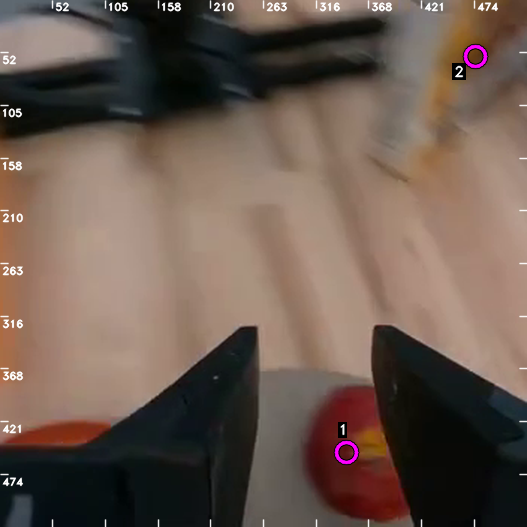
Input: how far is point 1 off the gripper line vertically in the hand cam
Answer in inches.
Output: 4.9 down
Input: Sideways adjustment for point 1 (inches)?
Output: 1.0 right
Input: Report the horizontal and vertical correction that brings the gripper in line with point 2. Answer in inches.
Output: 5.6 right, then 2.9 up
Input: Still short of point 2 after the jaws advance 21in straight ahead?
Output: No.
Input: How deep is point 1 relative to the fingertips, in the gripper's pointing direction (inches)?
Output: 4.1
